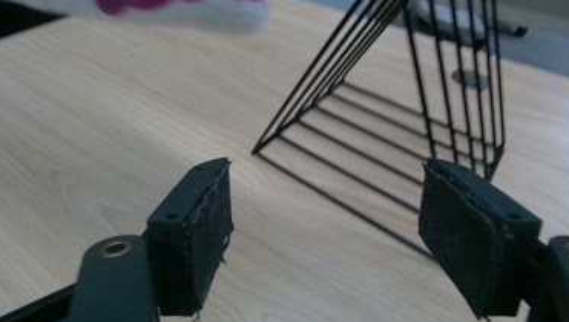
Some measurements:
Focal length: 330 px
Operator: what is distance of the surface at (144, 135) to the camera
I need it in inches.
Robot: The depth is 13 inches.
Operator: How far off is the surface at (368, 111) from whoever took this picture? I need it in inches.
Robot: It's roughly 14 inches from the lens.
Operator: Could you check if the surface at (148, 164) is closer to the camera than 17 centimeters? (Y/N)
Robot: N
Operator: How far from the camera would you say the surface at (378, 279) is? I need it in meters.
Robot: About 0.23 meters from the camera.
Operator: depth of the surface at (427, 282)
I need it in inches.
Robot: I'd say 9 inches.
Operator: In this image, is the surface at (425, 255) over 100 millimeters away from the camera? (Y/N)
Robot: Y
